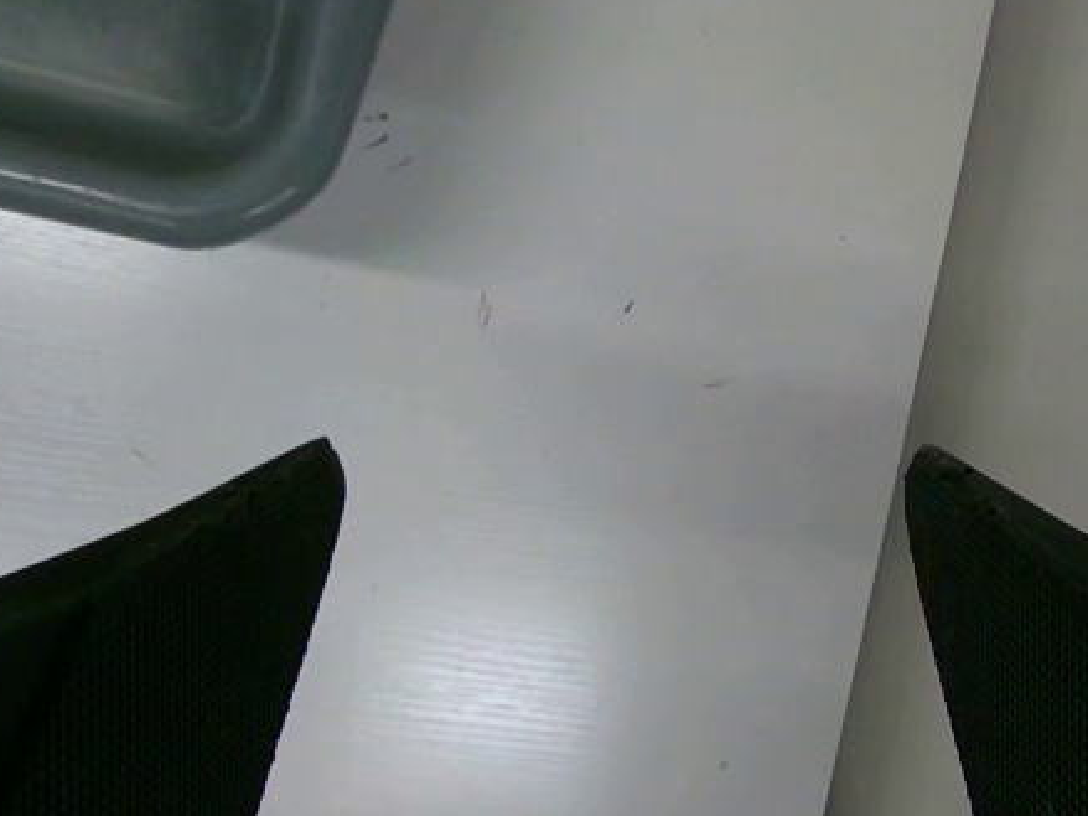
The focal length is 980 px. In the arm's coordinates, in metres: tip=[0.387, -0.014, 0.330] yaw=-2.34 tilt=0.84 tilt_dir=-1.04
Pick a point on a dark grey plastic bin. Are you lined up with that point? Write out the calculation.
Dark grey plastic bin: at (117, 16)
Spot straight below the gripper: (458, 334)
Error right in the image ≈ -0.136 m
Error up in the image ≈ 0.132 m
Image right, in the arm's axes = (cos(yaw), sin(yaw)) = (cos(-2.34), sin(-2.34)) = (-0.696, -0.718)
Image up, in the arm's axes = (-sin(yaw), cos(yaw)) = (0.718, -0.696)
Move = error right · image right + error up · image up = -0.136 · (-0.696, -0.718) + 0.132 · (0.718, -0.696) = (0.189, 0.006) m
Target = tip + move = (0.387, -0.014) + (0.189, 0.006) = (0.576, -0.008) m
Distance to move = √(0.189² + 0.006²) = 0.189 m
Lined up (within 0.02 m)? 0.189 ≥ 0.02, so no
